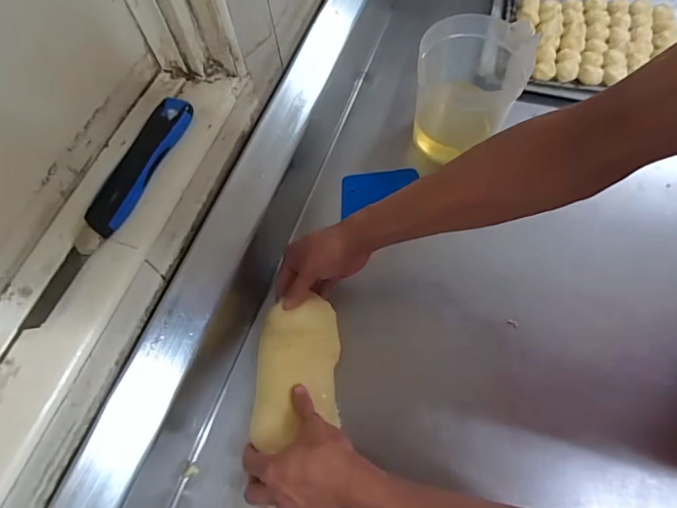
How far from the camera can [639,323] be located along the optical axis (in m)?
0.56

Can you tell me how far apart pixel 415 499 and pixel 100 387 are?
281 millimetres

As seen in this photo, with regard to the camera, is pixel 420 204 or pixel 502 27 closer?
pixel 420 204

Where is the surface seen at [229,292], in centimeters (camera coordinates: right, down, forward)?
(-12.3, 4.4, 49.1)

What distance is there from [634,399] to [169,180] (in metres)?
0.59

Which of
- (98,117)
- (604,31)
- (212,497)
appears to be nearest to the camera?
(98,117)

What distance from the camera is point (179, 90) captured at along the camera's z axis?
44.1 centimetres

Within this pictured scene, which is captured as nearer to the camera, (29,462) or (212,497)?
(29,462)

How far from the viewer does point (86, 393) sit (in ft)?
1.16

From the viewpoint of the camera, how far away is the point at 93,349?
348 millimetres

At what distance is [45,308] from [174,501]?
0.26 m

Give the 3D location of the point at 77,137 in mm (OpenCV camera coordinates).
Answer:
(-220, -98, 367)

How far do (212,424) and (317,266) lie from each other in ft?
0.73

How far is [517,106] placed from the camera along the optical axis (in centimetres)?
68.4

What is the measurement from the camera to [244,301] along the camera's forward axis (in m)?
0.51

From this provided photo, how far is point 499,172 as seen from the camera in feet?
1.28

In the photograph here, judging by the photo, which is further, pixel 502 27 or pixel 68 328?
pixel 502 27

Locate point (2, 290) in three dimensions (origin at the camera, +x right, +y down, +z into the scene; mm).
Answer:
(-260, 28, 337)

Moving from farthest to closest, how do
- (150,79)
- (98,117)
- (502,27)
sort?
(502,27) → (150,79) → (98,117)

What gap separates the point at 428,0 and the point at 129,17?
2.250 ft

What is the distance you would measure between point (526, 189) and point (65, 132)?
0.40 metres

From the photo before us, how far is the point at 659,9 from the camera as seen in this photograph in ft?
2.43

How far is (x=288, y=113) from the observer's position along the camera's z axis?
0.54 m
